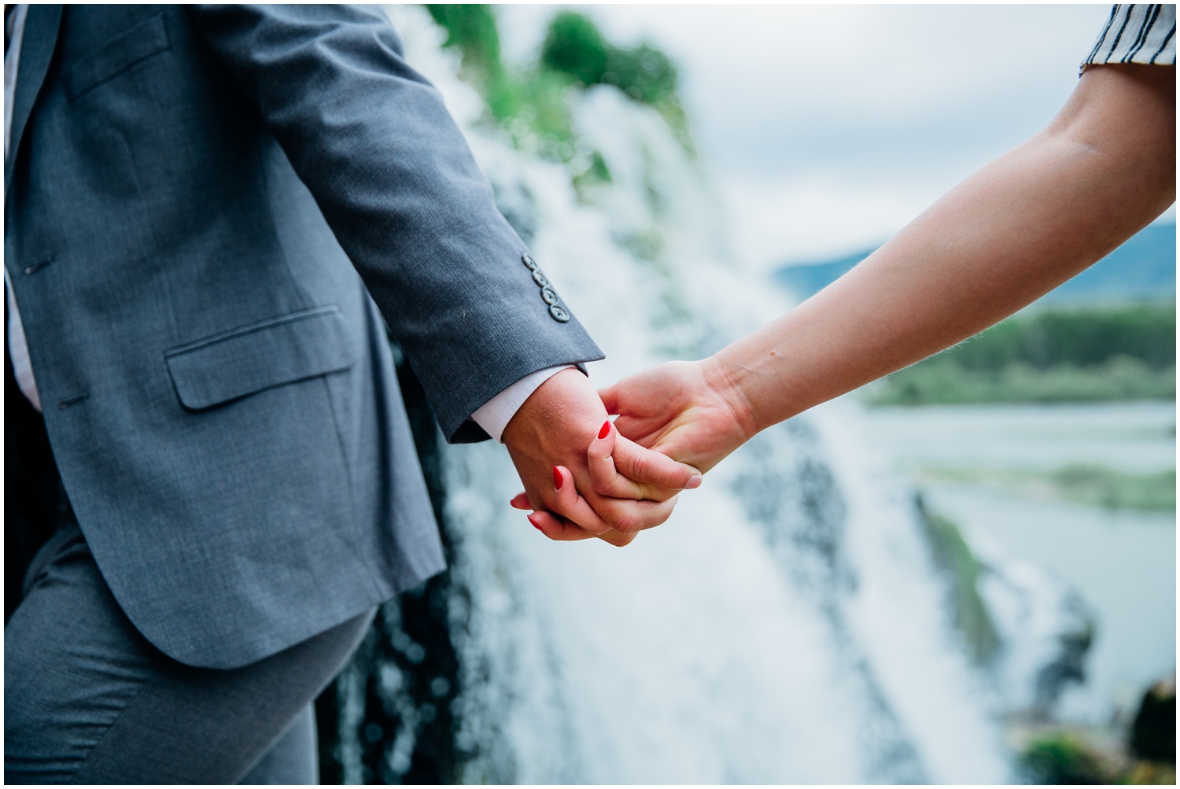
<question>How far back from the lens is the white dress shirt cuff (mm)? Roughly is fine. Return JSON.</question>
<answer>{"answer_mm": 850}</answer>
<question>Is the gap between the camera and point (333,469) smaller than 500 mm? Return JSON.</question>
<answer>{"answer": false}</answer>
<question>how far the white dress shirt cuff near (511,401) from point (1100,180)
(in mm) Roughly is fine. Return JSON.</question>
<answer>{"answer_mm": 481}</answer>
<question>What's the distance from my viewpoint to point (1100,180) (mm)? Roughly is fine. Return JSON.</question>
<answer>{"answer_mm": 798}</answer>
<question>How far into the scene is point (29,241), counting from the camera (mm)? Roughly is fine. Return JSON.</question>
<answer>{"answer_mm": 883}</answer>
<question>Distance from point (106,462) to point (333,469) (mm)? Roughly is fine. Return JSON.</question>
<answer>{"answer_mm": 184}</answer>
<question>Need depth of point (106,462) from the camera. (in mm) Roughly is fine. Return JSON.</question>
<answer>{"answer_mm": 875}</answer>
